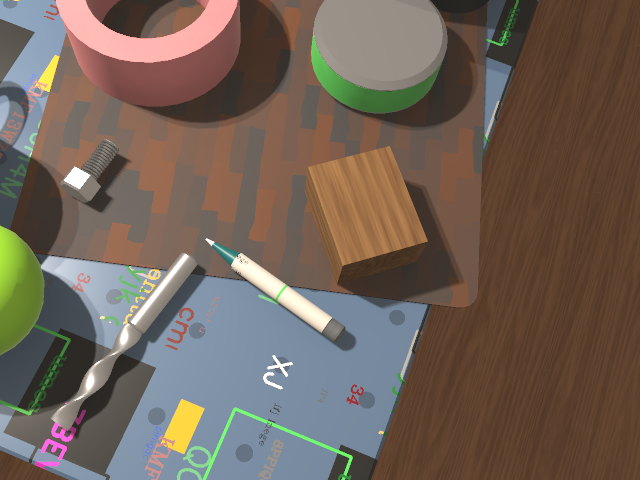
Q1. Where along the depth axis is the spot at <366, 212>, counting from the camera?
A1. 42.9 cm

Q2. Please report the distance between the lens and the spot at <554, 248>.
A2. 114.3 cm

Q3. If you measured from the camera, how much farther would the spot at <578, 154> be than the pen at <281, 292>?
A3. 77.6 cm

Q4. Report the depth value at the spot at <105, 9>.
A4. 50.0 cm

